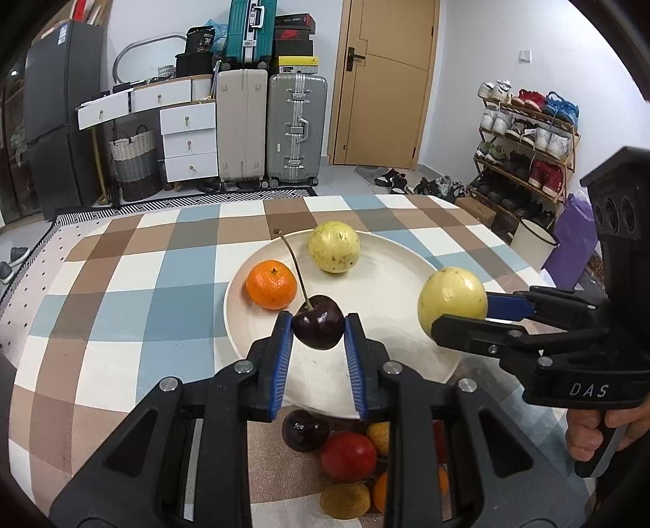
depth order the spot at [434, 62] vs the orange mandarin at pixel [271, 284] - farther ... spot at [434, 62]
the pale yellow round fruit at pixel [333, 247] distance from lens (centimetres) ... 25.2
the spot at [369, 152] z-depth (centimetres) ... 228.0
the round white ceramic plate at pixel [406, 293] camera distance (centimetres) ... 26.3
